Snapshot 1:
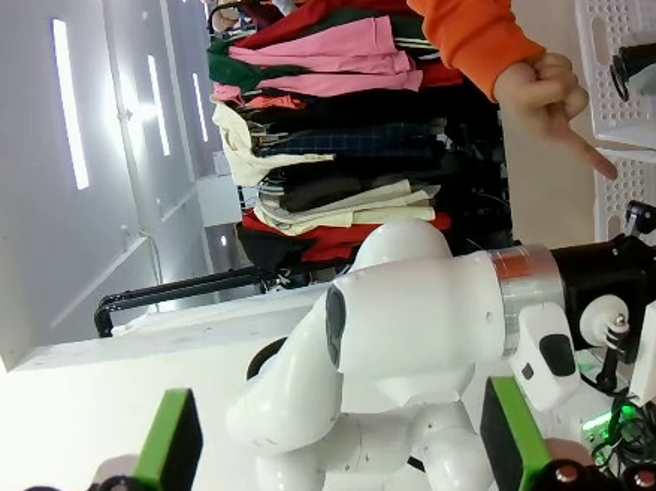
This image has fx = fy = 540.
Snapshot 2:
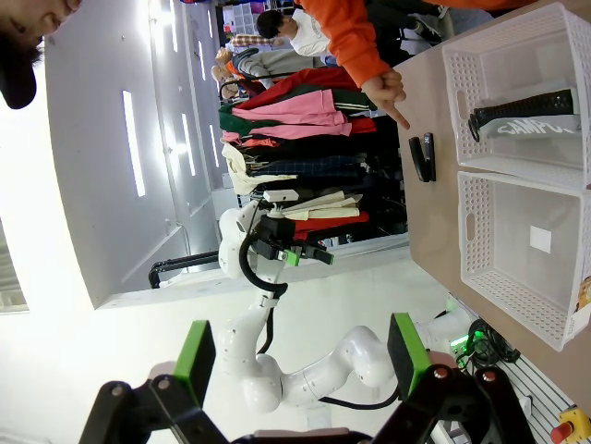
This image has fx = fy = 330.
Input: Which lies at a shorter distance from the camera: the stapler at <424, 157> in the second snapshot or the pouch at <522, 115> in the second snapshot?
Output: The pouch
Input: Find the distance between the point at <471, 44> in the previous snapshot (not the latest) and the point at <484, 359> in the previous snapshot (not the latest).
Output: 1.0 feet
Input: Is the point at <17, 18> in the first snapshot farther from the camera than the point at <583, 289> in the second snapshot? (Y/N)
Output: Y
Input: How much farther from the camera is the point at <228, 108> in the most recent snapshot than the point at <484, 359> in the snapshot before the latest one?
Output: 5.0 feet
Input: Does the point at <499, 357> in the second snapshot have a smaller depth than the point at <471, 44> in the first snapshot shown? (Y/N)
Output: N
